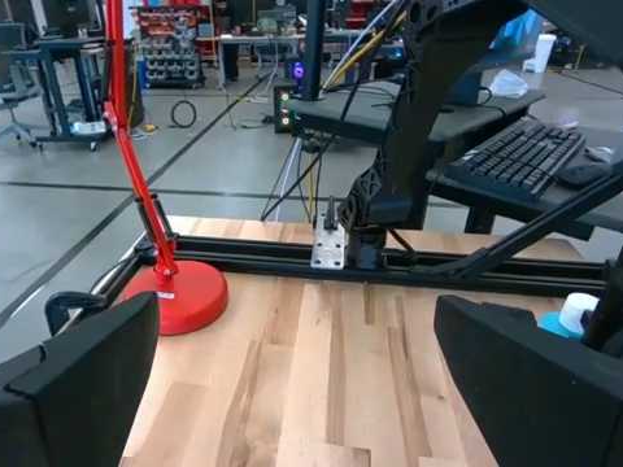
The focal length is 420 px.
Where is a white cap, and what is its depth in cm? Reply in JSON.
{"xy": [582, 302], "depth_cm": 32.8}
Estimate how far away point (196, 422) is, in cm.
43.4
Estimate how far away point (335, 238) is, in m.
0.70
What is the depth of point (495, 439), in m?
0.09
